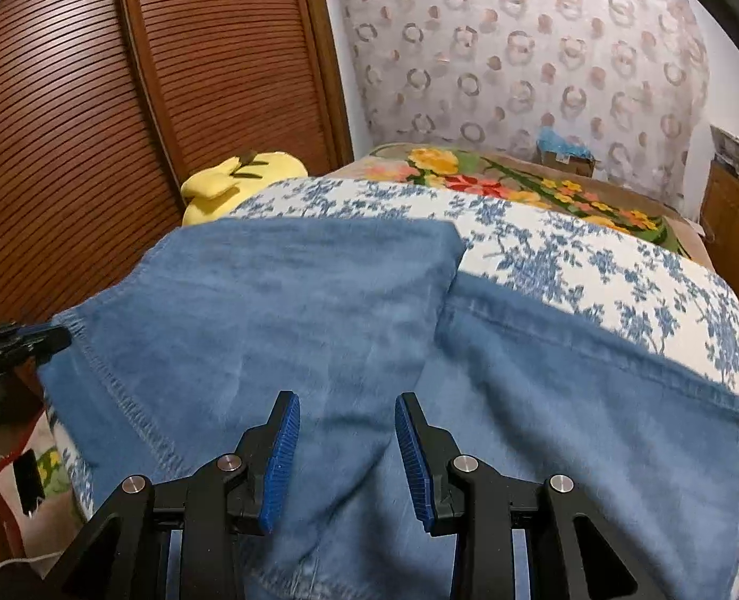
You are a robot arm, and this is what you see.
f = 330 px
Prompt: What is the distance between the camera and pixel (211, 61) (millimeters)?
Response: 657 millimeters

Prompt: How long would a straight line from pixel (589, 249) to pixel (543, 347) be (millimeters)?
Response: 187 millimeters

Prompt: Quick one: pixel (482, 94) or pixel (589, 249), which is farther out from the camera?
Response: pixel (482, 94)

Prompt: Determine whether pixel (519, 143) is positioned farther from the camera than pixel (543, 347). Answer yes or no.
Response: yes

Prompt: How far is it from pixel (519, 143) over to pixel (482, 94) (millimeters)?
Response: 354 millimeters

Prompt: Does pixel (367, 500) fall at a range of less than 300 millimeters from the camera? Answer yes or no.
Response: yes

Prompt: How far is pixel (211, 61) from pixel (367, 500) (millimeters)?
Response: 1019 millimeters

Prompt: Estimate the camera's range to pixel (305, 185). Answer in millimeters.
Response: 450 millimeters

